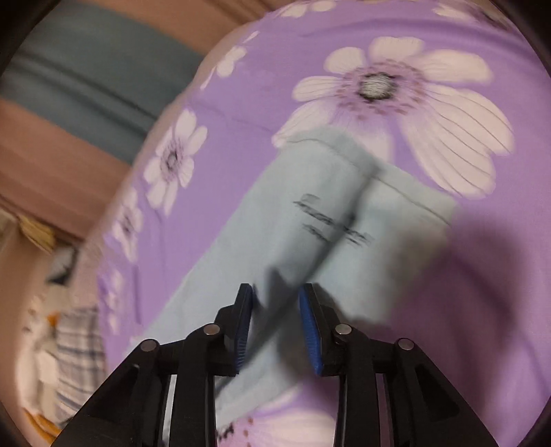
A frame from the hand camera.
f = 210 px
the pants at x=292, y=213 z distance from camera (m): 0.125
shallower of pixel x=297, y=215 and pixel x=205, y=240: pixel x=297, y=215
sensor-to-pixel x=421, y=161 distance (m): 0.084
